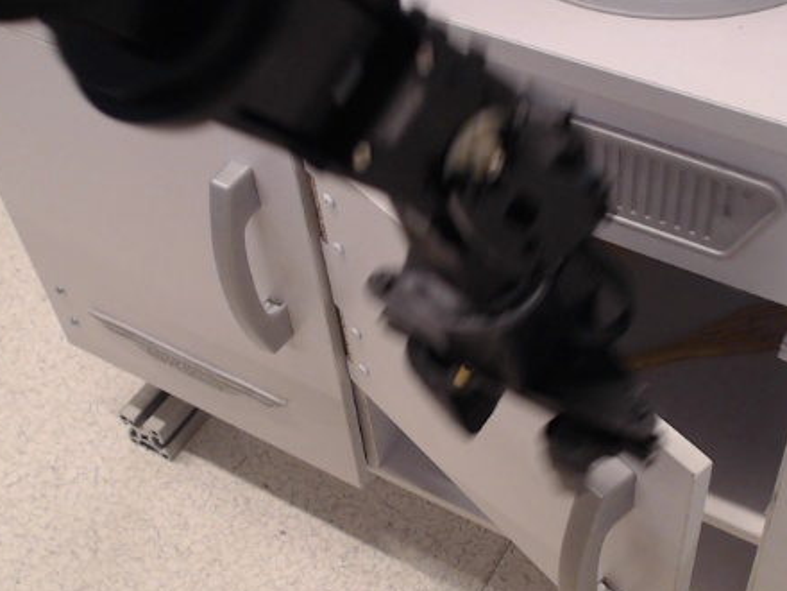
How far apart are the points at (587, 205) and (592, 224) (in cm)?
0.9
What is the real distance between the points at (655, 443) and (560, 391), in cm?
3.4
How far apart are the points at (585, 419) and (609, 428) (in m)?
0.009
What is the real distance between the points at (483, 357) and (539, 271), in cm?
5.2
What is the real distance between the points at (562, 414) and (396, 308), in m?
0.062
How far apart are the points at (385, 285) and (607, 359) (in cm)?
7.8
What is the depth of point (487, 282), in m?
0.275
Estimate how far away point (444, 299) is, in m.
0.291
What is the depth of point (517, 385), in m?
0.320
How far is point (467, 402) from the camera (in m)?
0.376
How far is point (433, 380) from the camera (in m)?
0.356
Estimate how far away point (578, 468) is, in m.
0.340
